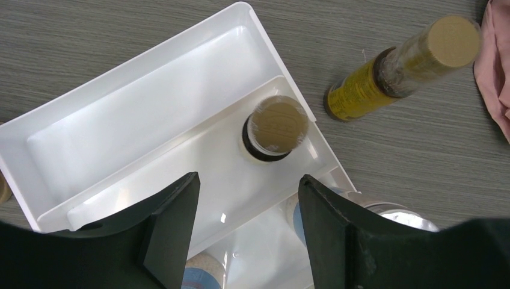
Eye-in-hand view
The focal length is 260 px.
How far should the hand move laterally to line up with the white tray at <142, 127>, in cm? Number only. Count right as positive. -11.1
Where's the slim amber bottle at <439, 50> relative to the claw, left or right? right
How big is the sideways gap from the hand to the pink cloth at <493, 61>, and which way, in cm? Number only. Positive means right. +27.1
